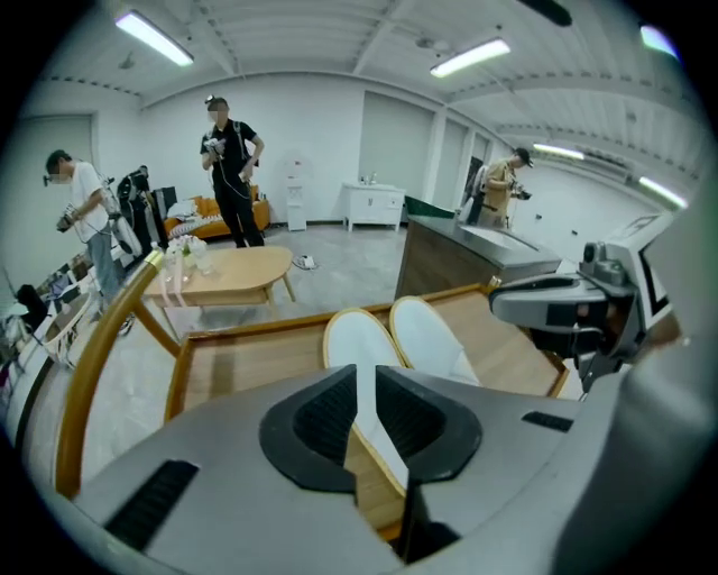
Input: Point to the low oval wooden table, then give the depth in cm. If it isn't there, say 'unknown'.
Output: (229, 274), 73.8 cm
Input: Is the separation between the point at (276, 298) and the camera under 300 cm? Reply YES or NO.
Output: YES.
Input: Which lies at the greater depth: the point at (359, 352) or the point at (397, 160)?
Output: Given the point at (359, 352) and the point at (397, 160), the farther one from the lens is the point at (397, 160).
